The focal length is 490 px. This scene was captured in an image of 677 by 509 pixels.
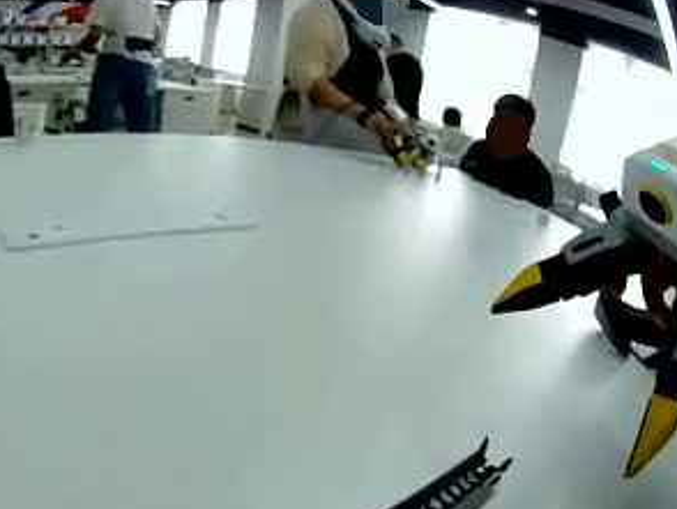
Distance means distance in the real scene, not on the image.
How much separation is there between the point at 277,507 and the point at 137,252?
12.38 inches

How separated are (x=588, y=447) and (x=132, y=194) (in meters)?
0.604

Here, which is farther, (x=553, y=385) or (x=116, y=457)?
(x=553, y=385)

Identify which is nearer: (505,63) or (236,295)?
(236,295)

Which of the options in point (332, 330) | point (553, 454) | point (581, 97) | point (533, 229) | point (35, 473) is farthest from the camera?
point (581, 97)

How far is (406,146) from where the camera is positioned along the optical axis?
146.5cm

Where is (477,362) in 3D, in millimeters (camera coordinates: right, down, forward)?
(133, 93, 434)

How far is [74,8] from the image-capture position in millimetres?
5119

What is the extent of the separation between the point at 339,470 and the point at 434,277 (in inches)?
15.57

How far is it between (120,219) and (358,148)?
1189 mm

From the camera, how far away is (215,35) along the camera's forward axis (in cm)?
619.7

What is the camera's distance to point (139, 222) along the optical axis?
1.718ft

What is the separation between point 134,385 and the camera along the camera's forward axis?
27.0 cm

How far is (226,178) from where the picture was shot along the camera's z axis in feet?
2.647

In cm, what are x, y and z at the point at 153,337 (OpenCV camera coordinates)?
(-13.0, 5.8, 32.3)

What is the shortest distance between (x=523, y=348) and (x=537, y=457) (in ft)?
0.614

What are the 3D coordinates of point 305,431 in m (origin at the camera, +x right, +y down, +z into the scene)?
(-0.018, 0.106, 0.281)

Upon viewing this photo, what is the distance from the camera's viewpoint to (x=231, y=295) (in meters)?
0.418

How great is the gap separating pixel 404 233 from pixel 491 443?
479 mm

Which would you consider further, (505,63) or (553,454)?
(505,63)

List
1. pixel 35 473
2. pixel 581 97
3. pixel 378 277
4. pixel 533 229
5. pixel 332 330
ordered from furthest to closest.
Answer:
pixel 581 97
pixel 533 229
pixel 378 277
pixel 332 330
pixel 35 473

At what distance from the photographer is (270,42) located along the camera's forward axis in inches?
230.75

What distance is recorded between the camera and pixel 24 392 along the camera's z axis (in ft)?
0.758
